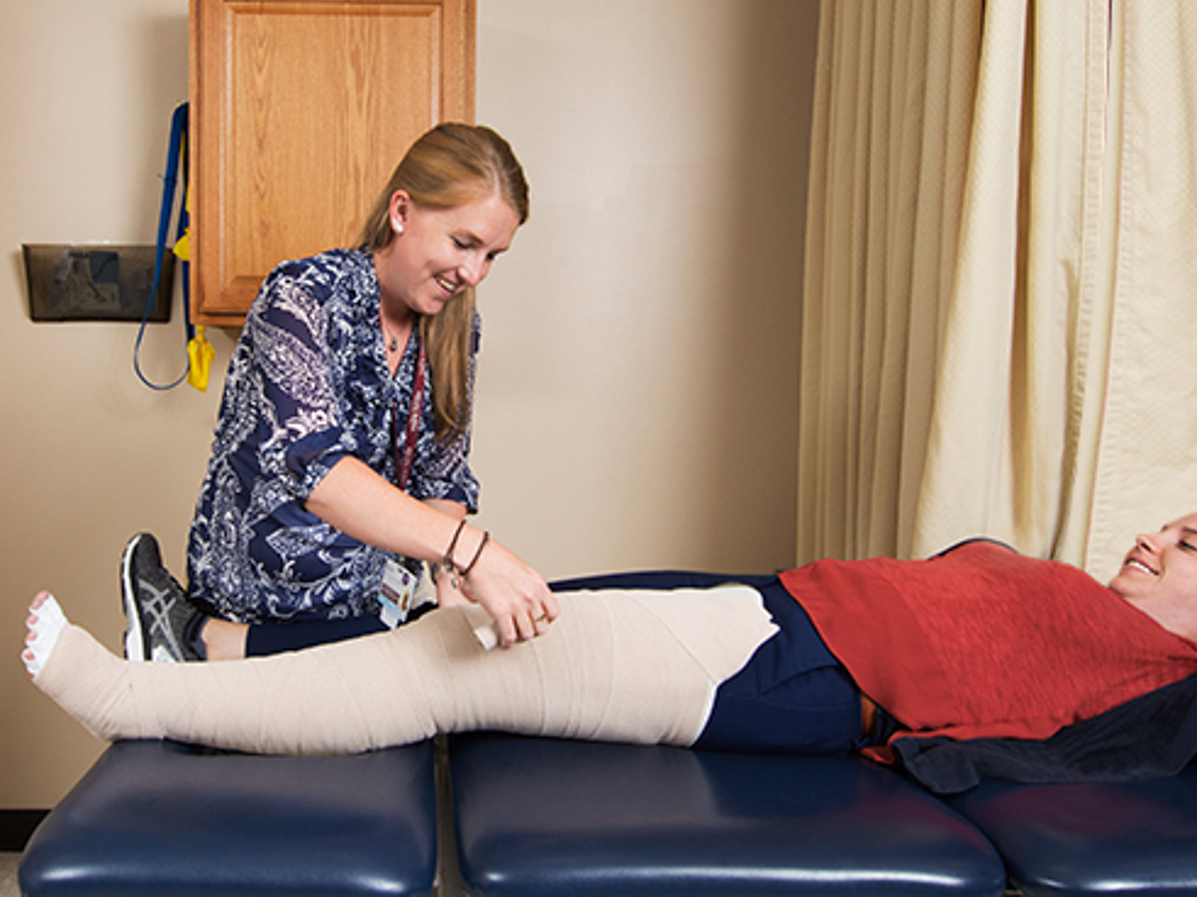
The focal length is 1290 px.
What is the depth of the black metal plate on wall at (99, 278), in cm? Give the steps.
Opposite edges: (24, 282), (175, 282)
True span ≈ 27.4 cm
Apparent span = 175 - 24 = 151 px
Depth = focal length · true span / apparent span = 1290 · 27.4 / 151 = 234.1 cm
